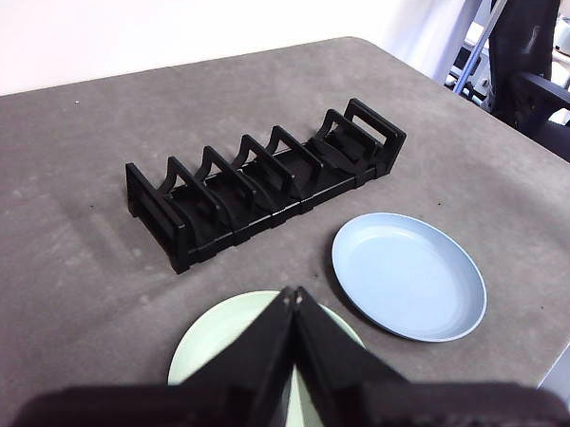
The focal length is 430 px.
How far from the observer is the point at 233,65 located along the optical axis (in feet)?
2.890

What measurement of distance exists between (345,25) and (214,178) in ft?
2.339

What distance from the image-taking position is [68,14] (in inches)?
25.90

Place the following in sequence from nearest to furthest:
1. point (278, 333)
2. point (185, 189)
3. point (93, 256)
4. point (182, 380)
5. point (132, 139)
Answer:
point (278, 333) → point (182, 380) → point (93, 256) → point (185, 189) → point (132, 139)

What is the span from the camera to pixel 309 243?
1.873 feet

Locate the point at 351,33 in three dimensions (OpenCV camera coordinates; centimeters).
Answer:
(17.3, -47.2, 113.1)

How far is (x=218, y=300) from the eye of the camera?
0.483 metres

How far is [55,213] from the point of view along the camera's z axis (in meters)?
0.530

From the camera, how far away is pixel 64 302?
44.9 cm

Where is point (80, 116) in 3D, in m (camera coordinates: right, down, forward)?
(-0.314, -0.150, 0.672)

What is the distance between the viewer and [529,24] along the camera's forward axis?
154.1 centimetres

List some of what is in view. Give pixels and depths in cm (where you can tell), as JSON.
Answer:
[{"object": "blue plate", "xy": [408, 273], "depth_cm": 56.2}, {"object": "green plate", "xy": [205, 351]}, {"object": "office chair", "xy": [538, 62], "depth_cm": 162.4}]

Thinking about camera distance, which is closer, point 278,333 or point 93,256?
point 278,333

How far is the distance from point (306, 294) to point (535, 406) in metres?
0.076

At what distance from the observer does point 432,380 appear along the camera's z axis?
461mm

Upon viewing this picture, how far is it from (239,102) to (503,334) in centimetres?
55.7

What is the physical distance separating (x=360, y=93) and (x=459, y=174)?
27.7cm

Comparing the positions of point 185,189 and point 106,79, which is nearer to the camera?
point 185,189
